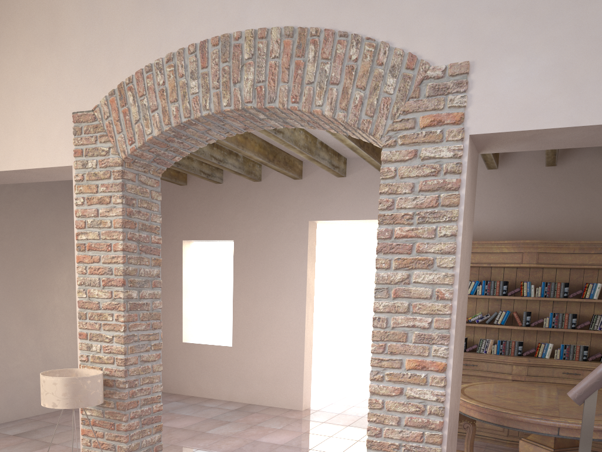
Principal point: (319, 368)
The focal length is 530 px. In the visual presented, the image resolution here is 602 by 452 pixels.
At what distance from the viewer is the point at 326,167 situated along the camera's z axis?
5.48 metres

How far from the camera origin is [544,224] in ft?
17.0

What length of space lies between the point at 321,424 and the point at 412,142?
142 inches

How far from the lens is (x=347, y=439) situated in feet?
17.3

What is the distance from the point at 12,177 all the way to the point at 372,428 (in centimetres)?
348

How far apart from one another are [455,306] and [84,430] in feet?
9.16

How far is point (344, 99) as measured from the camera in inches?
113

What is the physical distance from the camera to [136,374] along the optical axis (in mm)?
3803

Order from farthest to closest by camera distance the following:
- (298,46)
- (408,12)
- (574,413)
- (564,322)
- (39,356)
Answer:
(39,356) → (564,322) → (574,413) → (298,46) → (408,12)

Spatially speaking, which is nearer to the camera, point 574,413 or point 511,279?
point 574,413

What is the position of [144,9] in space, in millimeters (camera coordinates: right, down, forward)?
(-1083, -2226, 3304)

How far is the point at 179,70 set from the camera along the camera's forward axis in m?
3.24

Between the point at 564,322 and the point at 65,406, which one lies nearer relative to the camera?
the point at 65,406

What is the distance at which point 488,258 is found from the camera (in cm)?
517

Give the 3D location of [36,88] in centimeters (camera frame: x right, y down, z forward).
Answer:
(-198, -196, 373)

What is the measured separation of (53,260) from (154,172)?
2.65 m

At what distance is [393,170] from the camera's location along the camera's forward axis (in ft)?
9.19

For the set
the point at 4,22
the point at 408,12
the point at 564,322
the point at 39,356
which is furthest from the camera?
the point at 39,356

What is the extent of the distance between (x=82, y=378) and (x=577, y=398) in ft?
9.79

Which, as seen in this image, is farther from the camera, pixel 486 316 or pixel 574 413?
pixel 486 316

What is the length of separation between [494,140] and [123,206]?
92.6 inches

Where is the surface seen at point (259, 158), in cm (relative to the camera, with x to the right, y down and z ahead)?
(-58, -205, 522)

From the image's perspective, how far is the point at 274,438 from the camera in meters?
5.21
